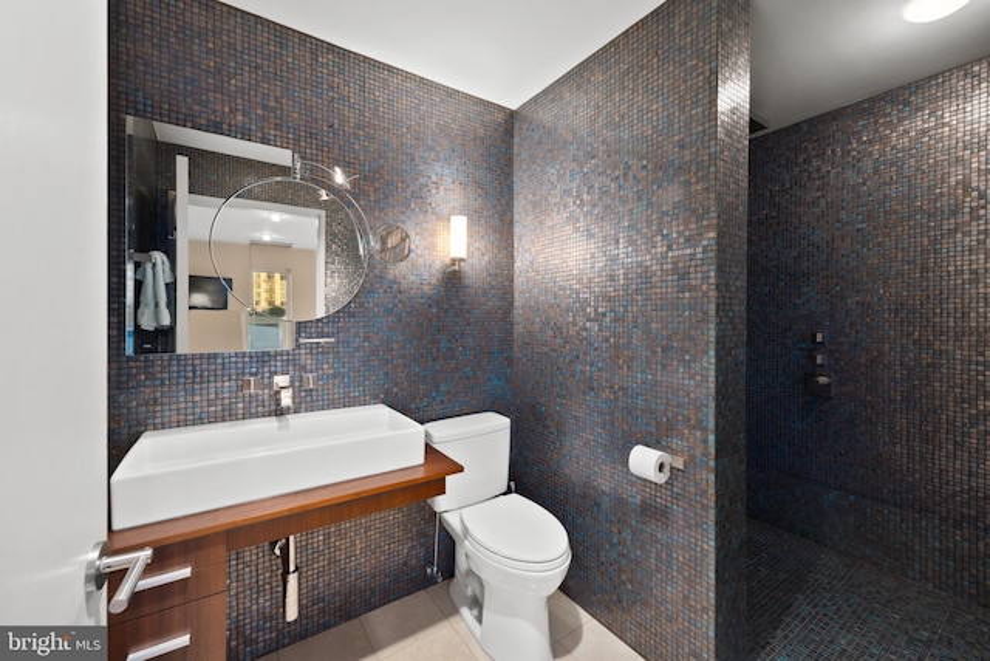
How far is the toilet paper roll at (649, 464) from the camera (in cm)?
152.3
